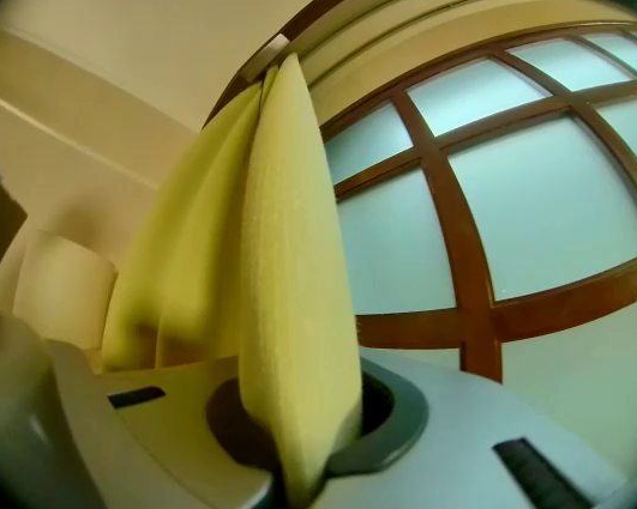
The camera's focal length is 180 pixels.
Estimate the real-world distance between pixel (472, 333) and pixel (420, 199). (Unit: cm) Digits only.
19.7
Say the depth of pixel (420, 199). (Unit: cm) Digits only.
24.6
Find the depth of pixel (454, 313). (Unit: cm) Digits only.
17.3
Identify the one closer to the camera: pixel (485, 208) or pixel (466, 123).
pixel (485, 208)
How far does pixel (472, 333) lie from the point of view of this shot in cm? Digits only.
15.2
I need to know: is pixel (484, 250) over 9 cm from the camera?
yes
